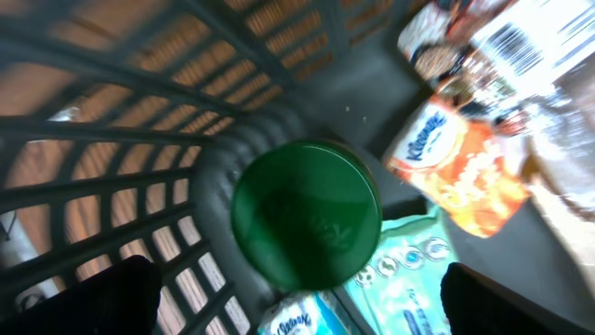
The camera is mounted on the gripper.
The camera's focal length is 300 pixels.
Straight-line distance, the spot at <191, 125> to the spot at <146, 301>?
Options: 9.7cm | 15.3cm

9.7cm

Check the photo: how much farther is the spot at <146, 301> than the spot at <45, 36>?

2.2cm

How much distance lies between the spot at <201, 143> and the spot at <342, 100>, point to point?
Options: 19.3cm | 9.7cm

9.7cm

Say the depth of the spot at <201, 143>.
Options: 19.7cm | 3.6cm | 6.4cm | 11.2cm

19.7cm

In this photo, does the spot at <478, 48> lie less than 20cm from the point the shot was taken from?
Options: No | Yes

Yes

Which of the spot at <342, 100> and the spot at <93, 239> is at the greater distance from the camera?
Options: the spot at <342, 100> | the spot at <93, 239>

the spot at <342, 100>

